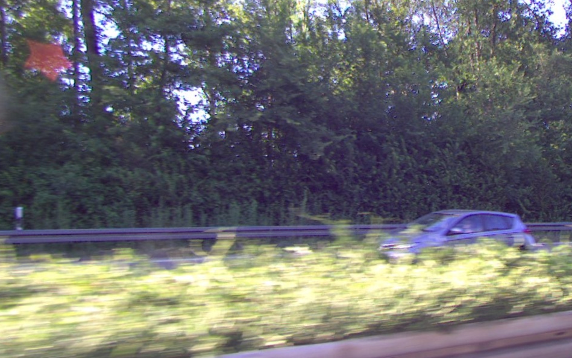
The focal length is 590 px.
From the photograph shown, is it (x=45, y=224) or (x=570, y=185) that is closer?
(x=45, y=224)

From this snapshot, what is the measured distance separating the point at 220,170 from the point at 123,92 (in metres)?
3.86

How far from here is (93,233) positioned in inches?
650

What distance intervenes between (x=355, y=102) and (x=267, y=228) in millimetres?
7520

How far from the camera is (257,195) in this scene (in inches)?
820

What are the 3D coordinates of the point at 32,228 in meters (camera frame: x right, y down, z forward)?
(-6.33, 1.21, 15.88)

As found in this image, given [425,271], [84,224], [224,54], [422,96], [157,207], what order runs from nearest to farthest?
[425,271]
[84,224]
[157,207]
[224,54]
[422,96]

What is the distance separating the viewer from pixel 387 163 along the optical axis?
75.8ft

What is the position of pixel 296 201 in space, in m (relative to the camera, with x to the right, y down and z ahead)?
(0.43, 0.76, 21.34)

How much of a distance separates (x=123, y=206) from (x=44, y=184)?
2.32 metres

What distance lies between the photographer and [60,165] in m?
18.4

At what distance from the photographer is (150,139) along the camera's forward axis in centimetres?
2144

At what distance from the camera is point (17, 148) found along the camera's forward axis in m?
18.0

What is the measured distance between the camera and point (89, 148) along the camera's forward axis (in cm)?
1920

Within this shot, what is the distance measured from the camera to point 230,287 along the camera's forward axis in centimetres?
323

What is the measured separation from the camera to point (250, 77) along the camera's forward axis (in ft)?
72.0

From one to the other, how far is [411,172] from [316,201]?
4740mm

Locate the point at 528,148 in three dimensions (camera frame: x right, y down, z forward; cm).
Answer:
(1068, -129, 2506)

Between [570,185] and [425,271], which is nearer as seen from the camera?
[425,271]

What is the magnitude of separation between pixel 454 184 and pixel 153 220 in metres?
12.8

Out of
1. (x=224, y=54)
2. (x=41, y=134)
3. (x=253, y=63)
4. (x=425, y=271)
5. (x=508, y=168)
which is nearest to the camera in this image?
(x=425, y=271)

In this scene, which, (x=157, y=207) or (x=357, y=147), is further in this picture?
(x=357, y=147)

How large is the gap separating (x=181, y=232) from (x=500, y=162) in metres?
15.9
